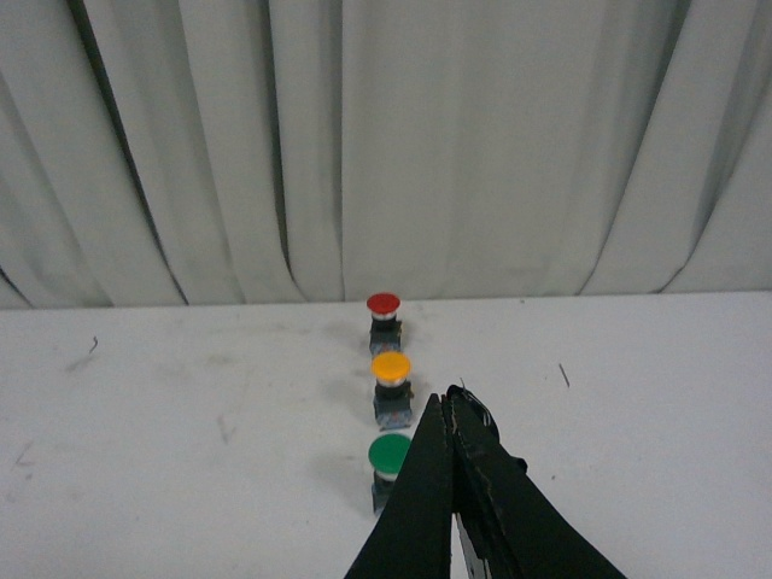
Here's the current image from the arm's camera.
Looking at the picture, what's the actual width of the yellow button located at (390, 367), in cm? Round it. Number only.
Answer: 4
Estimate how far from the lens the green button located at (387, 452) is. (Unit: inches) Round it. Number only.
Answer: 14
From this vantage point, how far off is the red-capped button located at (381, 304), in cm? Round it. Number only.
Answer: 55
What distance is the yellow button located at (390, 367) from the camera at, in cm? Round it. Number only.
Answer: 45
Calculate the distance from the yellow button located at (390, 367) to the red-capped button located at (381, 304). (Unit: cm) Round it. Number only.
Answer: 11
